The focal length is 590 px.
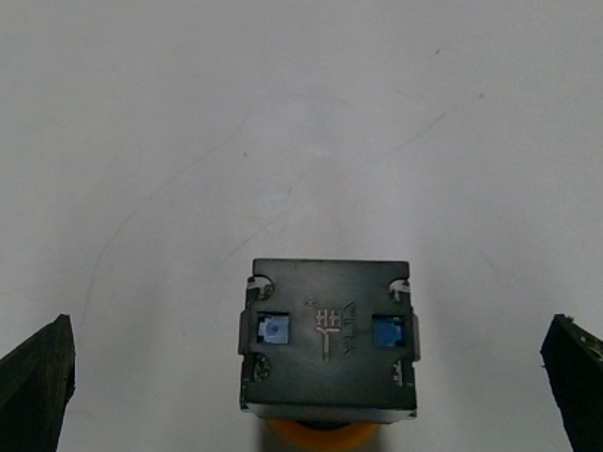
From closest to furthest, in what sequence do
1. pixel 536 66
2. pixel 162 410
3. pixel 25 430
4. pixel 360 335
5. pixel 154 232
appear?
pixel 25 430
pixel 360 335
pixel 162 410
pixel 154 232
pixel 536 66

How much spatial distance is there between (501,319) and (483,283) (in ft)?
0.04

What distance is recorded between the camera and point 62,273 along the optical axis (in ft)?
0.70

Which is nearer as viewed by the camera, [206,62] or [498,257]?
[498,257]

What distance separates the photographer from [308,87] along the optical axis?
0.25 m

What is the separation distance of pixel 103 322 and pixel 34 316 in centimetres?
2.6

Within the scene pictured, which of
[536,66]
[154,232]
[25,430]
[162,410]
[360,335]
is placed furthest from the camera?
[536,66]

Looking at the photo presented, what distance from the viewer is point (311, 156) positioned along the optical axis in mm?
233

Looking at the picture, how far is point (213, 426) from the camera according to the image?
188mm

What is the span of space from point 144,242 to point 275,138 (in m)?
0.07

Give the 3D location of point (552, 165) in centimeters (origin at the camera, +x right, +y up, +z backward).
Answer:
(9.5, 2.3, -23.0)

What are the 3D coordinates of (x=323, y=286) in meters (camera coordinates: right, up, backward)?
(0.004, -0.012, -0.120)

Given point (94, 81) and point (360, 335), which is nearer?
point (360, 335)

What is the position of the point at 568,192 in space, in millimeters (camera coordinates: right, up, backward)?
(98, 12, -224)

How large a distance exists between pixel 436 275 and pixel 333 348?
0.343 ft

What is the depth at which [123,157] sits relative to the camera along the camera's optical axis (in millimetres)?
235

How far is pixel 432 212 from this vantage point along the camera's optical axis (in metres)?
0.22

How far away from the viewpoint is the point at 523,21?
0.26m

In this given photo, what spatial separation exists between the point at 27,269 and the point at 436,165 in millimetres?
161

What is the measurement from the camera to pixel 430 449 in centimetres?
18.4

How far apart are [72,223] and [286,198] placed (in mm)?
84

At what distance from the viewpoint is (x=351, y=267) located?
4.76 inches

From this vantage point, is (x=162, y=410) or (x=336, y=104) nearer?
(x=162, y=410)
